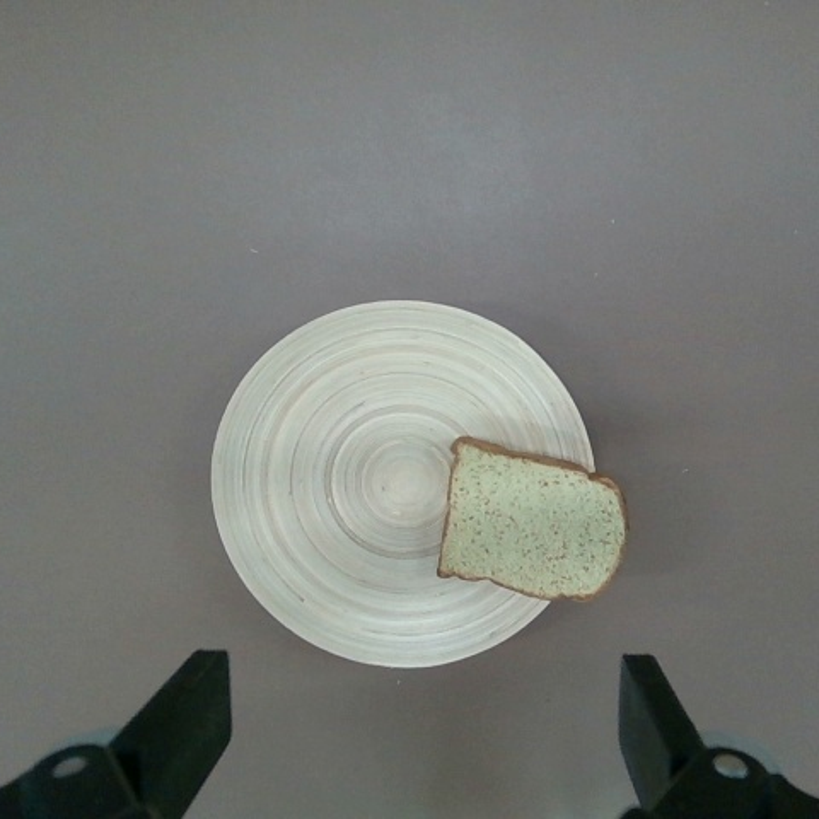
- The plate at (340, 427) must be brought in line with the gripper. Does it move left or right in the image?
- Right.
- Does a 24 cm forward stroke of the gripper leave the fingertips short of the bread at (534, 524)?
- Yep.
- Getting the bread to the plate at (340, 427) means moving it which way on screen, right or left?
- Left.
